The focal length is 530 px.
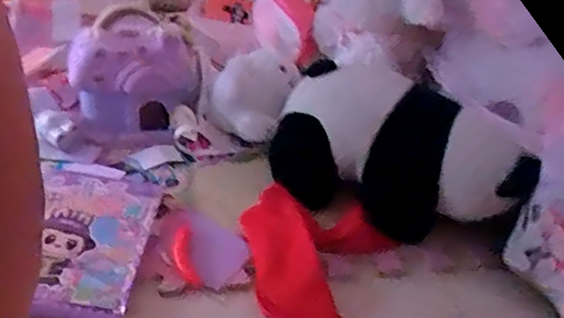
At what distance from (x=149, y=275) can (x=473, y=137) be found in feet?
1.41

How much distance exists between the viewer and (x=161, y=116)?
2.623 feet

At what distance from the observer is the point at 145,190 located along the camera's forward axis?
70.5cm

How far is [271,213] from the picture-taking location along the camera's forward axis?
69.0 cm

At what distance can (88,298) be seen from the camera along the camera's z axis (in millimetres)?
551

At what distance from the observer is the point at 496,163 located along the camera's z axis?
63.3 cm

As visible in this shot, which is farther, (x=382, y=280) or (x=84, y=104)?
(x=84, y=104)

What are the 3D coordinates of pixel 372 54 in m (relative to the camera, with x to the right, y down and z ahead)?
(0.143, -0.167, 0.850)

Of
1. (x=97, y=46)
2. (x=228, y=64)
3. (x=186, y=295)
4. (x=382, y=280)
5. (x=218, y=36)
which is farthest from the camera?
(x=218, y=36)

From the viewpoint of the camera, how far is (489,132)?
2.167ft

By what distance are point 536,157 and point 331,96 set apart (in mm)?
279

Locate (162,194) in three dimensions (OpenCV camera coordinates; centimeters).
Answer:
(-15.8, 4.6, 70.6)

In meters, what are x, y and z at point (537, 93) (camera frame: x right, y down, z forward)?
(0.390, -0.100, 0.817)

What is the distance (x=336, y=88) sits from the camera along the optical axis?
74.8cm

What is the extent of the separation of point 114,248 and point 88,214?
0.06 meters

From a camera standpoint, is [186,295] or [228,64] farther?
[228,64]

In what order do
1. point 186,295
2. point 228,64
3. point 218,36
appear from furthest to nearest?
point 218,36
point 228,64
point 186,295

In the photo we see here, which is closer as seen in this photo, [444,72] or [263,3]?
[444,72]

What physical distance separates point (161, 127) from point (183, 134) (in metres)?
0.04

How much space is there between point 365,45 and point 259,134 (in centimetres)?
22.3

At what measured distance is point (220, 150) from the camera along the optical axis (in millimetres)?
813

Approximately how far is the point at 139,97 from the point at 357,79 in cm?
32.1

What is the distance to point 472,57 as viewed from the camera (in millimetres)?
798
